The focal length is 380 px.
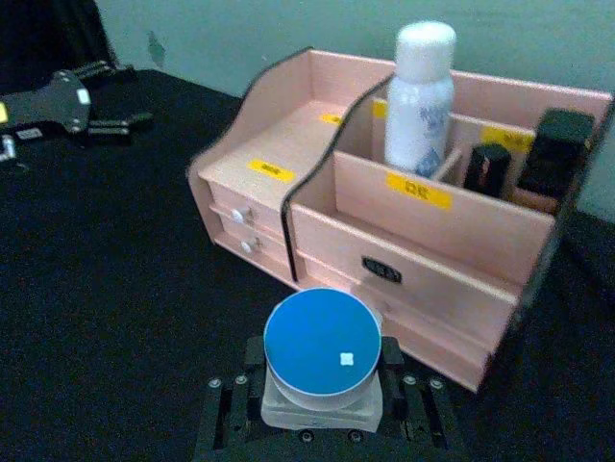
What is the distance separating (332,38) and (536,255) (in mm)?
364

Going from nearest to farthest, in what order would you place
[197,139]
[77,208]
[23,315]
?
[23,315] → [77,208] → [197,139]

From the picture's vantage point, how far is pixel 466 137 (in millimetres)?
286

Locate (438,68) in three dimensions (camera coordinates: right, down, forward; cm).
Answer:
(8.3, -10.0, 23.3)

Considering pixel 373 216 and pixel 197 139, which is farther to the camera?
pixel 197 139

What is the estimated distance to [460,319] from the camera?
9.25 inches

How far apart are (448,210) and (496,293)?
0.074 m

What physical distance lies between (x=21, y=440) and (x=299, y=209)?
0.833ft

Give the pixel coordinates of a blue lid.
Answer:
[323, 350]

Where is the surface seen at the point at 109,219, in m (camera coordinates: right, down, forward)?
(-0.230, -0.013, 0.441)

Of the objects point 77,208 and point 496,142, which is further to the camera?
point 77,208

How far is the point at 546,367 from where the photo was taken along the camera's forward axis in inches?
10.28

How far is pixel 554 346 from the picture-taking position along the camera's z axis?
27.1 cm

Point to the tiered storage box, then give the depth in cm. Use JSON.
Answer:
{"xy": [423, 231], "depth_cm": 28.8}

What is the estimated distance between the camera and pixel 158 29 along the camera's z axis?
73.2cm

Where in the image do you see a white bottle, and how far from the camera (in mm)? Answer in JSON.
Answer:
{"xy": [420, 95], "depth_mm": 242}

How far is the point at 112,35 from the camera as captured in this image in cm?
87.4

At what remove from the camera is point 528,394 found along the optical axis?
0.250m

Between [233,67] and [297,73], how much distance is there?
29.3 centimetres

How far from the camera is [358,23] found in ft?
1.425
